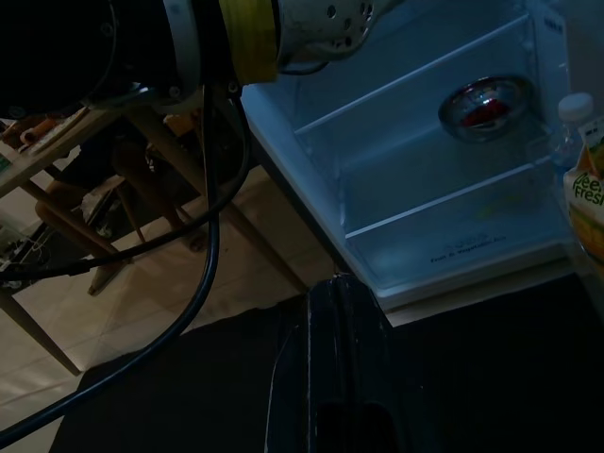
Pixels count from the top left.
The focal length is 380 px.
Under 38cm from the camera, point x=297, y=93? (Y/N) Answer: N.
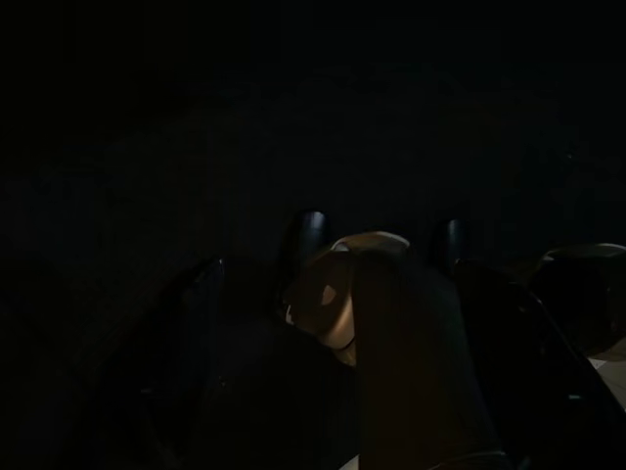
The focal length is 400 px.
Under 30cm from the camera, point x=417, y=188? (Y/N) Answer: N.
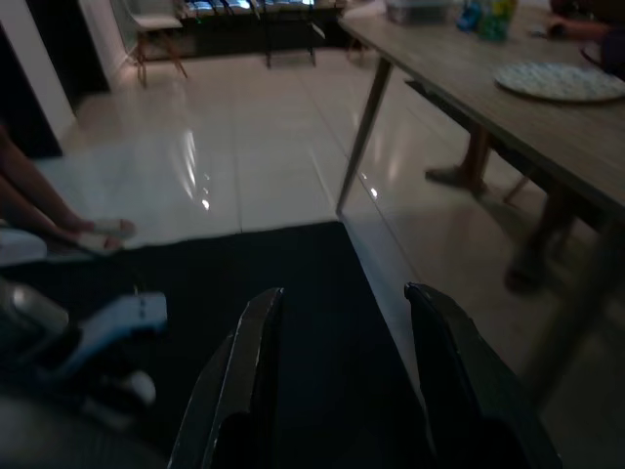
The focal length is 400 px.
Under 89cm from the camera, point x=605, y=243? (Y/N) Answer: Y.
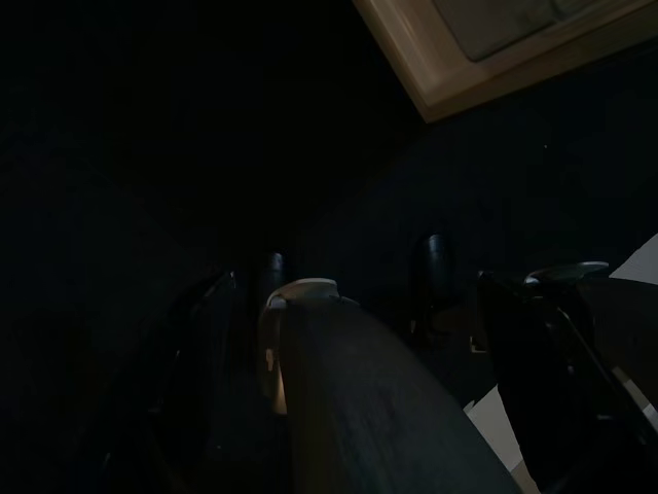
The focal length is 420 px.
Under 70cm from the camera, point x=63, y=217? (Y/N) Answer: Y.
